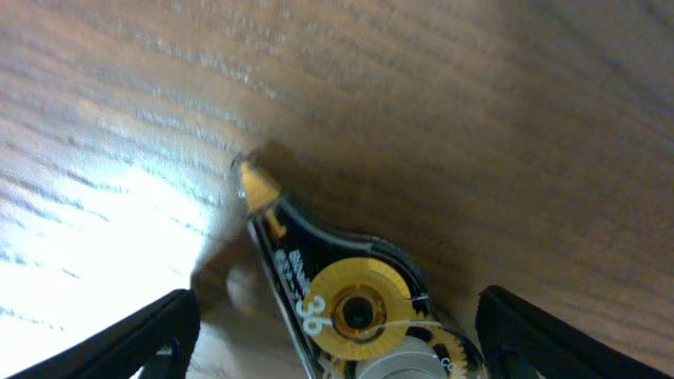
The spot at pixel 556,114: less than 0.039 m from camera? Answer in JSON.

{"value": false}

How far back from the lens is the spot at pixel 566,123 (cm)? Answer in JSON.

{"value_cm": 9.5}

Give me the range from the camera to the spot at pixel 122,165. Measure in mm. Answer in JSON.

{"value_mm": 93}

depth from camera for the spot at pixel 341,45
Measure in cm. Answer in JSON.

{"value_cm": 8.9}

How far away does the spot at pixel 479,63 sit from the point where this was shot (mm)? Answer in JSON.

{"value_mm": 91}

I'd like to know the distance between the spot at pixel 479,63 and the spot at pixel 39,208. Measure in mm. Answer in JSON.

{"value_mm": 128}

